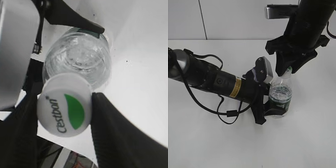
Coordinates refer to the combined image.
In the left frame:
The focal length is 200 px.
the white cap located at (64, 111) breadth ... 29mm
